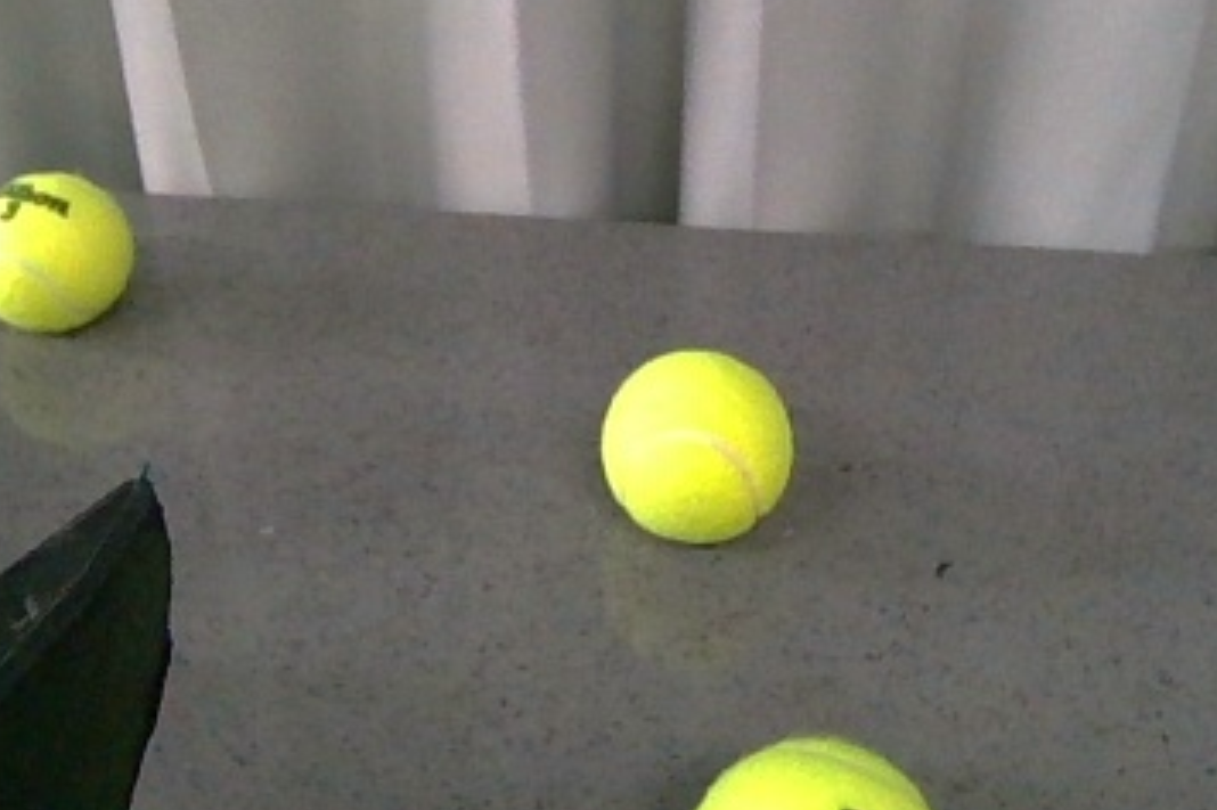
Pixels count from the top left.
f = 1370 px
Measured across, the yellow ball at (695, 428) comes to 7 cm.
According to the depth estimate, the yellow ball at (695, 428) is 46 cm from the camera.
